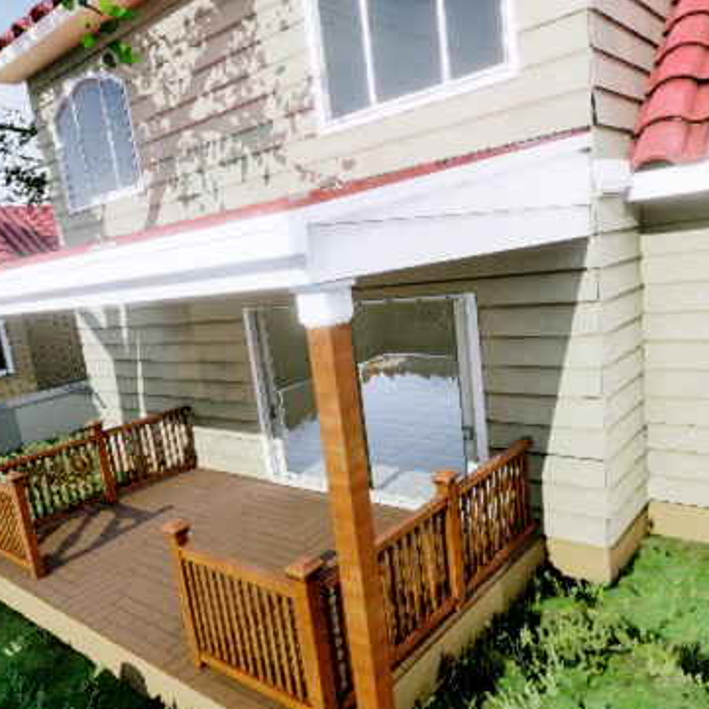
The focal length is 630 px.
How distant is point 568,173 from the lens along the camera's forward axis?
4404 millimetres

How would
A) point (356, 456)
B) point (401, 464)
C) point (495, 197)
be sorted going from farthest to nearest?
point (401, 464) > point (495, 197) > point (356, 456)

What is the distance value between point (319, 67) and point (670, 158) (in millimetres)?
3128

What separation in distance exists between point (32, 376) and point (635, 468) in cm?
1520

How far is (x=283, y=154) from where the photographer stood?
6479 mm

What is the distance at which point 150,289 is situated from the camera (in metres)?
3.09

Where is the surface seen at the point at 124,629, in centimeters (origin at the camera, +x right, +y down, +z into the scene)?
(-178, 213, 463)

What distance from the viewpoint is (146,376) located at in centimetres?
888

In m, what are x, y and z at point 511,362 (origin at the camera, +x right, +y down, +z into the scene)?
(1.30, 0.08, 5.36)

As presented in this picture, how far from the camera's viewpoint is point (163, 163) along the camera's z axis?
25.2 feet

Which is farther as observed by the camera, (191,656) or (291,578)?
(191,656)

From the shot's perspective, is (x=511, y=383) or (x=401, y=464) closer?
(x=511, y=383)

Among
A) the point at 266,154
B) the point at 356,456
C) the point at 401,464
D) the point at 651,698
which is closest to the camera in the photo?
the point at 356,456

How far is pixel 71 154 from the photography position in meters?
9.02

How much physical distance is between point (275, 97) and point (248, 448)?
4.03 metres

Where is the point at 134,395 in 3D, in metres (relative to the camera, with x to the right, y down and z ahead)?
(-3.32, 0.63, 9.22)

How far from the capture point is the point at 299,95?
621 cm

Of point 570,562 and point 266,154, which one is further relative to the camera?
point 266,154

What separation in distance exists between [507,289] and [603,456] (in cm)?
153

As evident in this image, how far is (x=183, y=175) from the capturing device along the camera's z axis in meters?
7.52

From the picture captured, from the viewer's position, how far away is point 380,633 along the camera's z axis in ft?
9.49

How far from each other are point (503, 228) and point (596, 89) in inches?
68.2

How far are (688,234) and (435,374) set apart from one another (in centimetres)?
770
